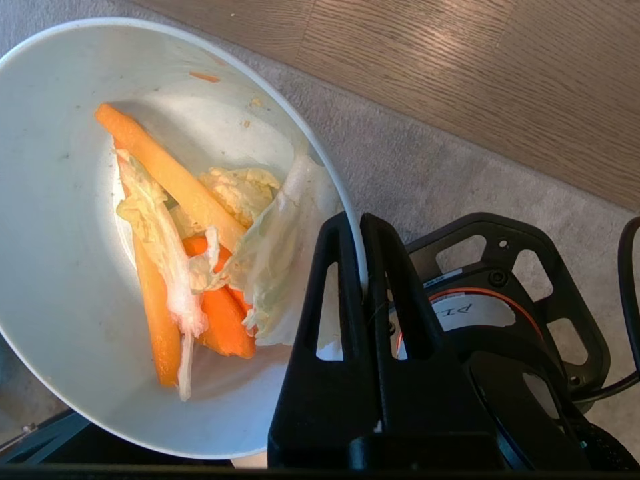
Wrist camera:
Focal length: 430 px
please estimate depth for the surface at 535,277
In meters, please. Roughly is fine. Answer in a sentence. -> Measured from the camera, the surface at 535,277 is 0.76 m away.
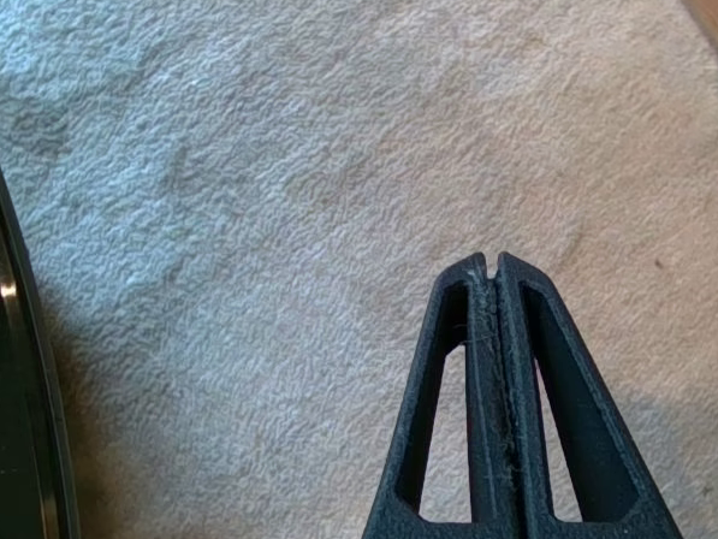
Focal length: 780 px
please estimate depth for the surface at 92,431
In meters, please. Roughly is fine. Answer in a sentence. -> Measured from the camera, the surface at 92,431 is 0.65 m away.
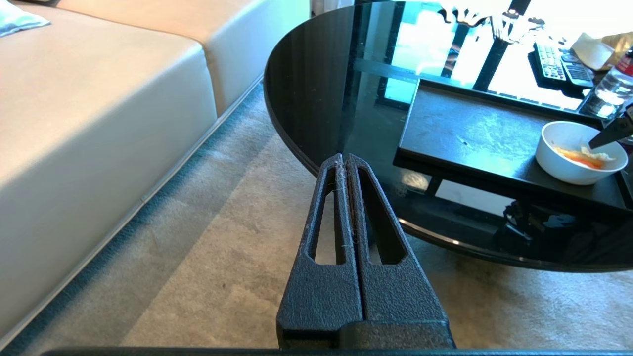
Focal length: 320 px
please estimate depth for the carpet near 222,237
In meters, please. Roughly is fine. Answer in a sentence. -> Measured from the camera, the carpet near 222,237 is 0.94 m away.
